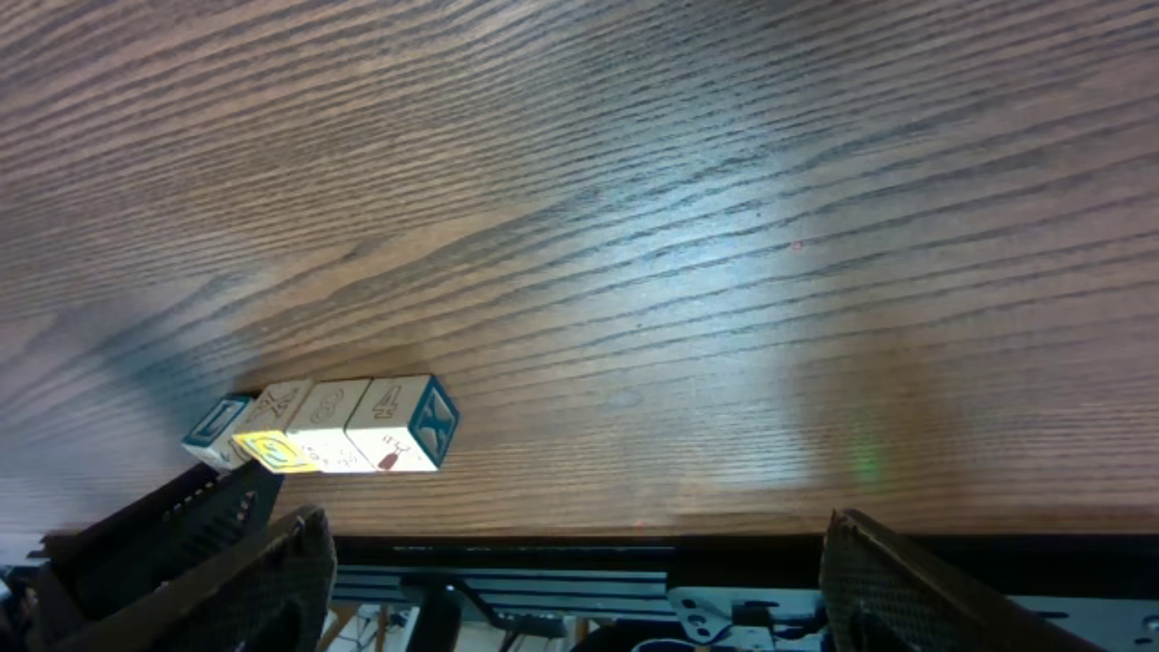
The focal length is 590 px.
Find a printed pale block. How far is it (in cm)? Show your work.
Location: (259, 433)
Edge pixels: (272, 385), (276, 472)
Size in pixels = sqrt((276 - 272)**2 + (472 - 385)**2) = 87 px
Physical size ~ 4.0 cm
Depth = focal length * physical size / size in pixels = 590 * 4.0 / 87 = 27.1 cm
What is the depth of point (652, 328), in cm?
20.9
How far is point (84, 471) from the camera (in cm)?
40.2
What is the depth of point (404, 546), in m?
0.370
